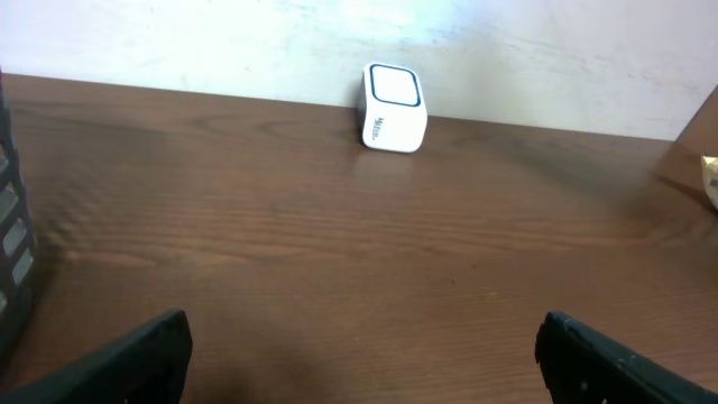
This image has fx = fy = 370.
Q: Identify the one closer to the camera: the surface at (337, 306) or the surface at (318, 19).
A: The surface at (337, 306) is closest.
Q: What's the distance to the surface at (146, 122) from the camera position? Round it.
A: 44 centimeters, roughly.
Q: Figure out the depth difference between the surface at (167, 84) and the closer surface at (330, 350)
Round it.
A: 27 centimeters more distance.
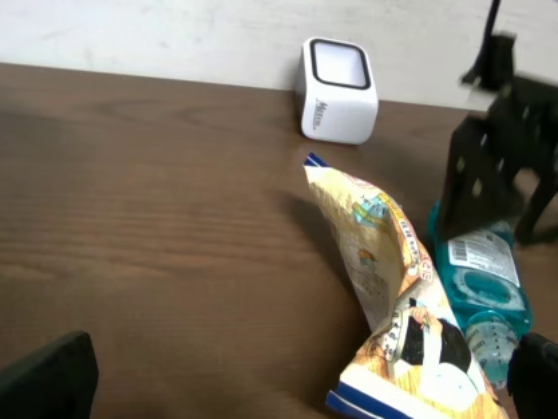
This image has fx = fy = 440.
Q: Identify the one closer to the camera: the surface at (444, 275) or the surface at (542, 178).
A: The surface at (542, 178) is closest.
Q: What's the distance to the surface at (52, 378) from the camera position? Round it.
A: 8 centimeters, roughly.
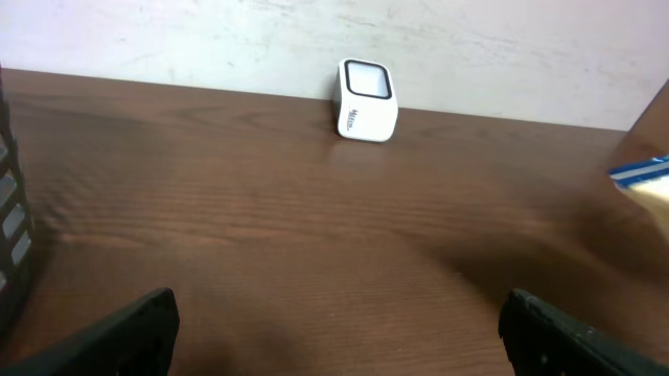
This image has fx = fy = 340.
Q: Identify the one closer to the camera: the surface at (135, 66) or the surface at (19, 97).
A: The surface at (19, 97) is closest.
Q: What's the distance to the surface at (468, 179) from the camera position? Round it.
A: 50 centimeters, roughly.
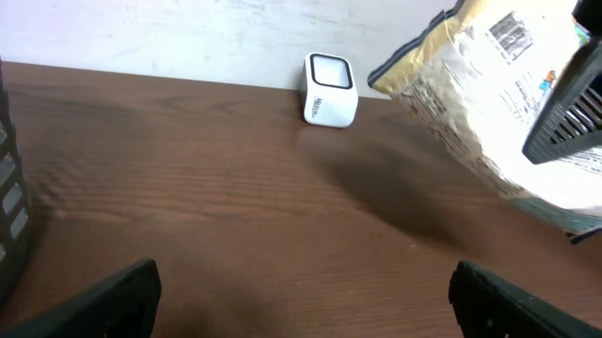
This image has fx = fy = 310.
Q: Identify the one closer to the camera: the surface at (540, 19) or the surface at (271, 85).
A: The surface at (540, 19) is closest.
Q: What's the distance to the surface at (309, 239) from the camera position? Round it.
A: 31 centimeters, roughly.
